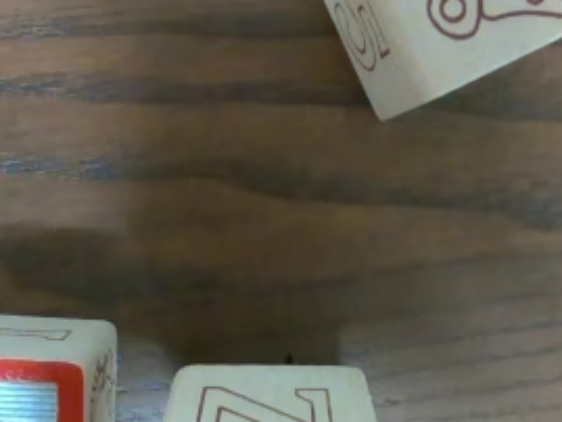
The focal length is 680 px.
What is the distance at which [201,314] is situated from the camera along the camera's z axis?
12.3cm

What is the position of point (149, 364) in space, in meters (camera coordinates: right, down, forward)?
(-0.024, 0.028, 0.123)

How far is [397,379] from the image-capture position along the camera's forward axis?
0.13 meters

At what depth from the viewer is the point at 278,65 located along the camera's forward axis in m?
0.12

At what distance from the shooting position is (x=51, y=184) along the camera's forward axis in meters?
0.12

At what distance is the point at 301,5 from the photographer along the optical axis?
12.4cm

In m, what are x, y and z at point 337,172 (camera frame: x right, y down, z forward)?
(0.010, -0.007, 0.125)

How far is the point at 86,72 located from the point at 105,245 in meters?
0.03

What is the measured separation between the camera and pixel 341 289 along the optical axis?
4.95 inches

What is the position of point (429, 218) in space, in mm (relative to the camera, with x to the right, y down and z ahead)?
(27, 2, 127)

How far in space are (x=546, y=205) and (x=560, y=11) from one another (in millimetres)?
43

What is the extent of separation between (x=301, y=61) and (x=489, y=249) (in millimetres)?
49

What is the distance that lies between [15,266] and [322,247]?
0.06 metres

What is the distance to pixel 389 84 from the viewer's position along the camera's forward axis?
108 millimetres

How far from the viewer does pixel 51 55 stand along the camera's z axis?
0.12 m

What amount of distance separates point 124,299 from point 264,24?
55 millimetres

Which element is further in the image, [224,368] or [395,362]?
[395,362]

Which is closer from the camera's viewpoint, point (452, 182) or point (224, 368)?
point (224, 368)

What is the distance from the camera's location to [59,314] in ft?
0.40

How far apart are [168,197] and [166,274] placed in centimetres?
1.4
